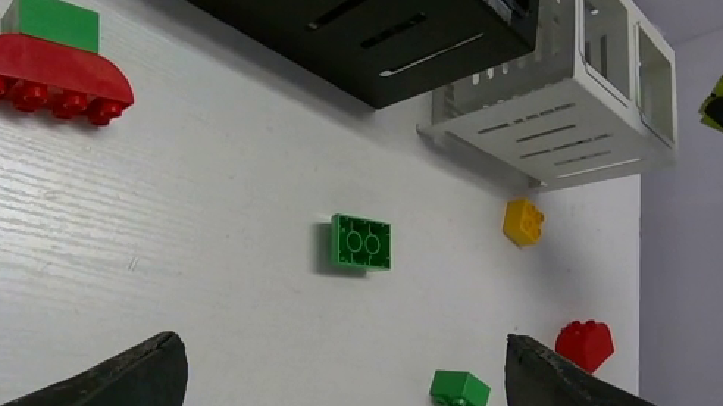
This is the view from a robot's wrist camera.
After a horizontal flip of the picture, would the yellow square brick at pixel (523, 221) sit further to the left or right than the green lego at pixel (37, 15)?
Left.
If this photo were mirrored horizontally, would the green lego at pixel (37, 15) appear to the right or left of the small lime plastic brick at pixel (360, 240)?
Right.
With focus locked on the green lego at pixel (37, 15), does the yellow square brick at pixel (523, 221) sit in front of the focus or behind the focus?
Behind the focus.
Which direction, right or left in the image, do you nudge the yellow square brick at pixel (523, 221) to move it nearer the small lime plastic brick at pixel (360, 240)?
Left.
